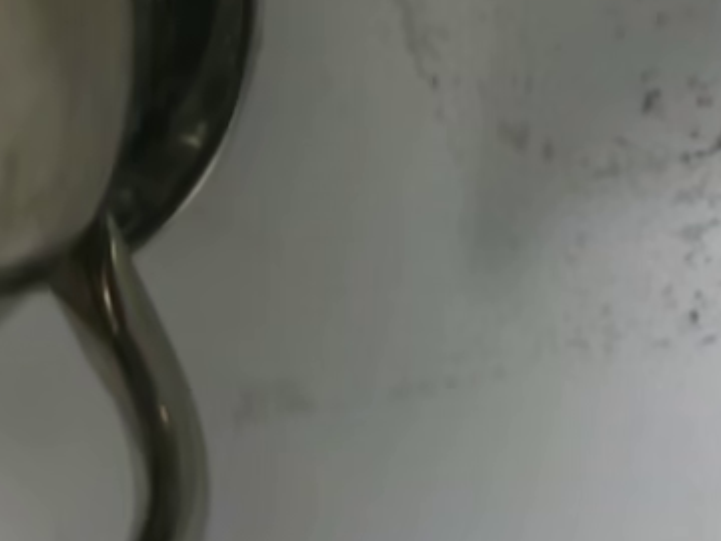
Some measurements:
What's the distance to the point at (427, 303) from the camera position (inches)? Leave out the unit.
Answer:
5.8
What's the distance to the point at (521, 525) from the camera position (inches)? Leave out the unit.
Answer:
6.2
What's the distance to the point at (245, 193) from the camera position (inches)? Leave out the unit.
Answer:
5.8
